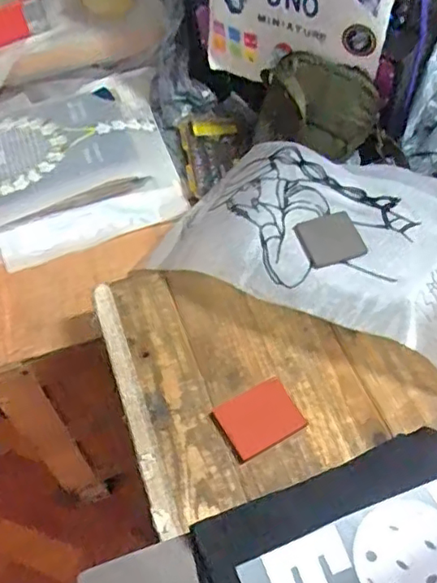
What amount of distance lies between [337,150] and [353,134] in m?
0.036

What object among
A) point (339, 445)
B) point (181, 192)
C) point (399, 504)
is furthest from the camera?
point (181, 192)

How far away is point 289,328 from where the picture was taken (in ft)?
2.579

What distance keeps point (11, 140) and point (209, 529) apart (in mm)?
818

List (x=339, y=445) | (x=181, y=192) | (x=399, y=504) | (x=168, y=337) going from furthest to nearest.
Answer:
(x=181, y=192), (x=168, y=337), (x=339, y=445), (x=399, y=504)

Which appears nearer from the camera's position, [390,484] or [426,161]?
[390,484]

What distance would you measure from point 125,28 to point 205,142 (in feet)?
1.021

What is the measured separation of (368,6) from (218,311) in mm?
476

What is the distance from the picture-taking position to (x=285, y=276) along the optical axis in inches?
30.32

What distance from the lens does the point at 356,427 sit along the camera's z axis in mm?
695

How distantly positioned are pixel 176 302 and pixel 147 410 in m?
0.175

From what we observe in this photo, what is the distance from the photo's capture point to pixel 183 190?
104.2cm

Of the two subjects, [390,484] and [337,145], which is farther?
[337,145]

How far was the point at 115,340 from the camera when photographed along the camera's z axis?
794 mm

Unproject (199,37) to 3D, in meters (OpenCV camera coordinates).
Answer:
(-0.031, -0.445, 1.078)

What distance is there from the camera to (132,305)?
2.745 ft

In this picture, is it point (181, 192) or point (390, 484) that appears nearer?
point (390, 484)

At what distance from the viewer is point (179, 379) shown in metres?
0.753

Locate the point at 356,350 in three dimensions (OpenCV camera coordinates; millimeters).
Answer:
(184, 79, 764)

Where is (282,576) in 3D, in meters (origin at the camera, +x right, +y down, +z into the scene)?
(0.054, 0.241, 0.480)

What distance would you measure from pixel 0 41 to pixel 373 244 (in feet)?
2.825

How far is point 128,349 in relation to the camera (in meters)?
0.786

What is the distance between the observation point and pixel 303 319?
792 mm
